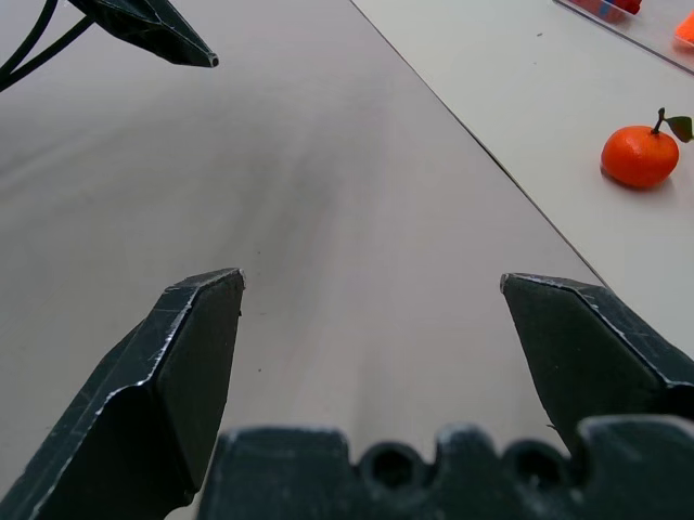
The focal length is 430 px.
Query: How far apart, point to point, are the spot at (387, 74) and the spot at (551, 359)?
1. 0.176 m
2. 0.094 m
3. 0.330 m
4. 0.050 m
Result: 3. 0.330 m
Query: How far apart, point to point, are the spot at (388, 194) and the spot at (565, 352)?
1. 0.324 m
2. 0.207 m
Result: 2. 0.207 m
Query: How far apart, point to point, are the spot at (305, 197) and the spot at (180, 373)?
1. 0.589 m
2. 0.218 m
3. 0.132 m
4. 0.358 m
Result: 2. 0.218 m
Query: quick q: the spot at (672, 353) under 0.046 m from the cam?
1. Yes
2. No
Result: 2. No
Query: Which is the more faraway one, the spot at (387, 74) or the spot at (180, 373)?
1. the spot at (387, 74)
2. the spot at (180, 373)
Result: 1. the spot at (387, 74)
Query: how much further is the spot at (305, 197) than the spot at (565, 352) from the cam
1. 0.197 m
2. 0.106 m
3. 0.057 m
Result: 1. 0.197 m
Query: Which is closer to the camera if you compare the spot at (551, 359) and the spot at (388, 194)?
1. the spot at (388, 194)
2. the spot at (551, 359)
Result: 2. the spot at (551, 359)
